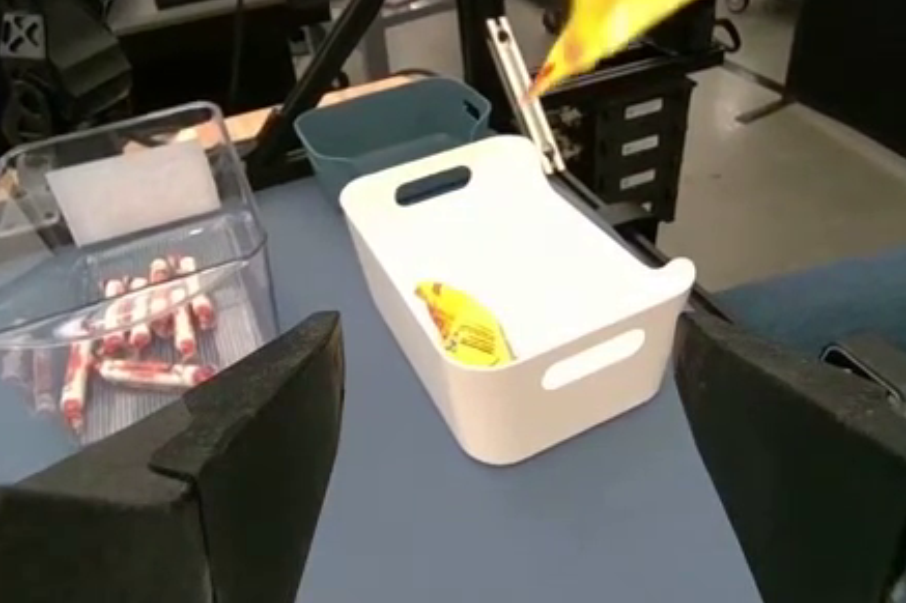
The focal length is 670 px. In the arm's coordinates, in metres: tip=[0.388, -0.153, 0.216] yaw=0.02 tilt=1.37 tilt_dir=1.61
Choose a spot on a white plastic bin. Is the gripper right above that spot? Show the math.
White plastic bin: pixel (508, 282)
Where the gripper would land: below the picture
Gap right in the picture ~ 0.010 m
Gap up in the picture ~ 0.293 m
Picture right, in the arm's axes = (cos(yaw), sin(yaw)) = (cos(0.02), sin(0.02)) = (1.000, 0.020)
Picture up, in the arm's axes = (-sin(yaw), cos(yaw)) = (-0.020, 1.000)
Move = gap right * picture right + gap up * picture up = 0.010 * (1.000, 0.020) + 0.293 * (-0.020, 1.000) = (0.004, 0.293) m
Target = tip + move = (0.388, -0.153) + (0.004, 0.293) = (0.392, 0.140) m
Distance to move = sqrt(0.004**2 + 0.293**2) = 0.293 m
Lined up (within 0.02 m)? 0.293 >= 0.02, so no
